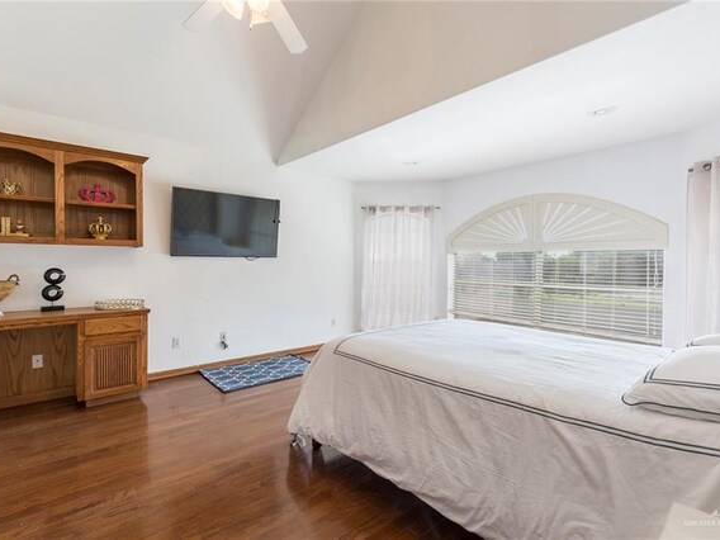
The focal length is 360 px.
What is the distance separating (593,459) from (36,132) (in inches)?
177

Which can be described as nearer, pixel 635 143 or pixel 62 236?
pixel 62 236

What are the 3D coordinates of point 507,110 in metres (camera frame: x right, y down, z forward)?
(1.13, -1.23, 2.82)

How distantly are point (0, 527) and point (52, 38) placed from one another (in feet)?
10.6

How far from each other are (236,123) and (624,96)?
3534 mm

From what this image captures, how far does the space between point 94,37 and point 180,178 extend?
1.39 m

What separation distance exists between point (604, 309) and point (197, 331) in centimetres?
440

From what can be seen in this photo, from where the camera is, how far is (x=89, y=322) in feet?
9.60

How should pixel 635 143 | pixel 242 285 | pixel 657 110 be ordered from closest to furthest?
pixel 657 110 < pixel 635 143 < pixel 242 285

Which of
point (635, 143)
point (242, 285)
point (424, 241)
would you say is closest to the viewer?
point (635, 143)

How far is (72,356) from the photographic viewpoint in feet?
10.7

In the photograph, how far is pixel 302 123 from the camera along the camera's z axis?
13.6ft

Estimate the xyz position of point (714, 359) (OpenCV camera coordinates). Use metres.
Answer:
(1.29, 0.33, 1.35)

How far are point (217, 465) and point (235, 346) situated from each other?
2.27 meters

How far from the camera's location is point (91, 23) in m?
2.71

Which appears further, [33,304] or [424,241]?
[424,241]

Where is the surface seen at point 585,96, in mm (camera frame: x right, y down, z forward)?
(1580, -1218, 2587)

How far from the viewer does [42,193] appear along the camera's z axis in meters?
3.13

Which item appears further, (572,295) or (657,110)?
(572,295)

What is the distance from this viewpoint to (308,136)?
4.05 meters

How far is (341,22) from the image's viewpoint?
3.38 metres

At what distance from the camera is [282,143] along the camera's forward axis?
4.43 meters

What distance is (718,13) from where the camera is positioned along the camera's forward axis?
1.75m
